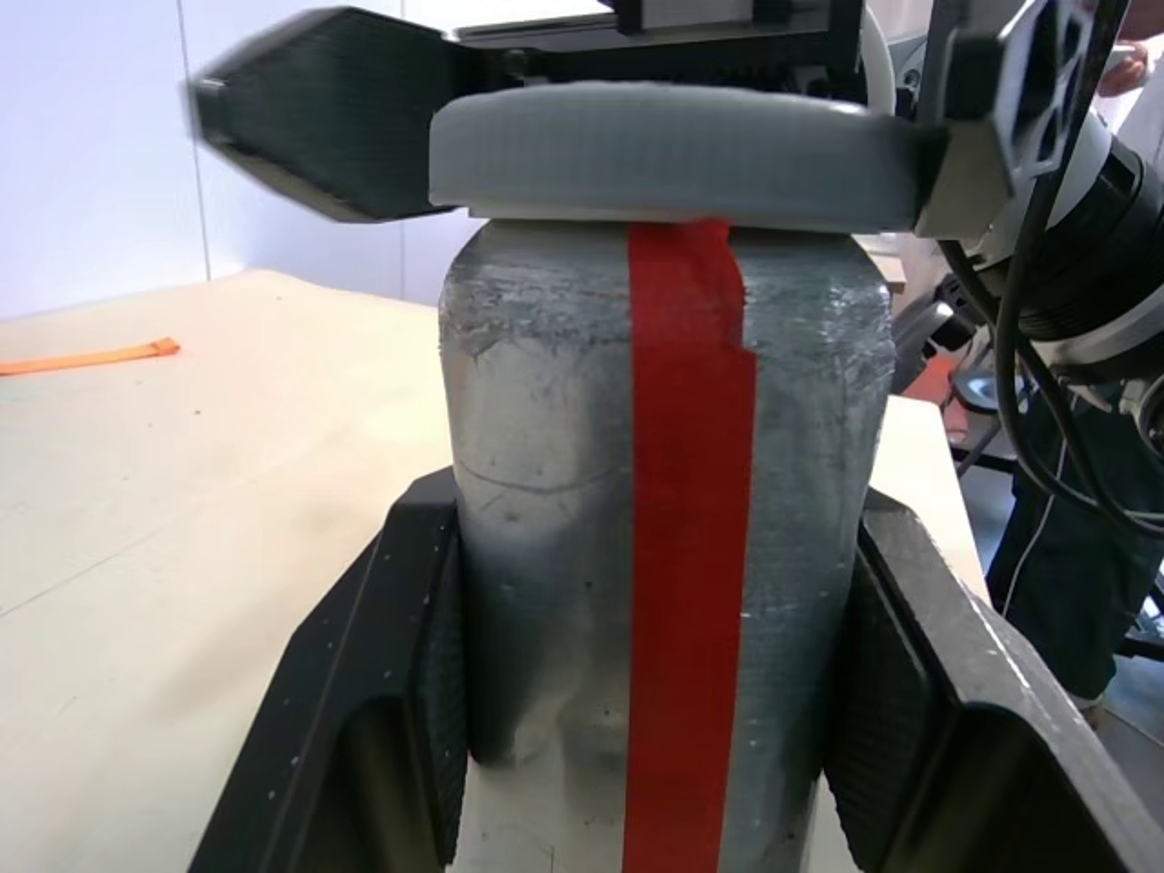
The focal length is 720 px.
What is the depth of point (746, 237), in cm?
6.3
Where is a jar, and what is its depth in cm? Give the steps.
Location: (655, 546)
Endpoints: (457, 478), (868, 478)
Span in the image = 868 - 457 = 411 px
Actual span ≈ 3.9 cm
Depth = focal length · actual span / span in the image = 720 · 3.9 / 411 = 6.8 cm
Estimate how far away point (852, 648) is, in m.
0.070
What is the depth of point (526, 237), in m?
0.065
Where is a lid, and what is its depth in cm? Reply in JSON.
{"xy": [673, 155], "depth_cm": 5.9}
